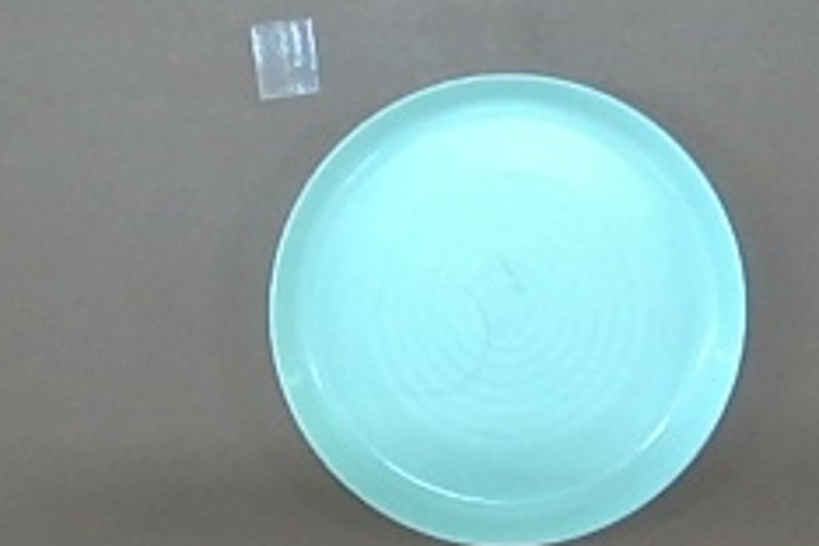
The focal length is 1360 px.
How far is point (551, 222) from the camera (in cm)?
53.7
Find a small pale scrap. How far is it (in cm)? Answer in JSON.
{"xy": [281, 40], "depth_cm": 53.5}
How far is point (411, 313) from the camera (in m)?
0.54
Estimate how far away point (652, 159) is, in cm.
53.1
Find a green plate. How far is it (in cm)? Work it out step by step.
Position in the image: (509, 281)
Endpoints: (271, 311), (743, 311)
Size in pixels = 743 - 271 = 472 px
Actual size ~ 18.5 cm
Depth = focal length * actual size / size in pixels = 1360 * 18.5 / 472 = 53.3 cm
